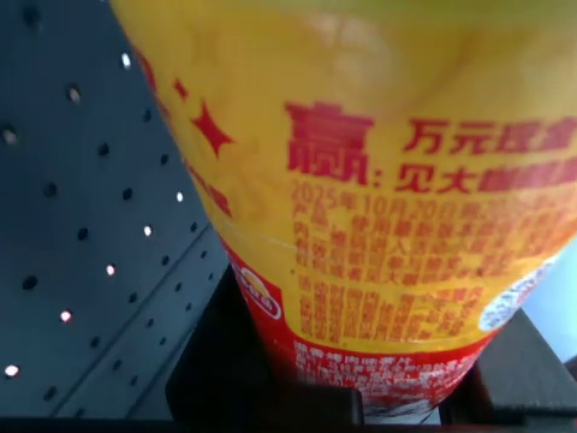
Guess how far point (152, 264) is from the lens. Answer in centimetres. No need to be exact. Answer: approximately 20 cm
Distance of point (64, 94) from the lens? Answer in centimetres. No need to be exact. Answer: approximately 13 cm
Distance from camera: which is greater, point (17, 214) or point (120, 379)? Answer: point (120, 379)
Quick one: how much further out is point (119, 271) than point (30, 205)? Answer in centimetres. No need to be exact. Answer: approximately 5 cm
Estimate the camera's range to point (160, 350). Answer in centimetres. No need to be exact. Answer: approximately 23 cm
What's the straight distance from point (30, 205) over to point (152, 264)? Answer in centimetres. No need to be exact. Answer: approximately 7 cm
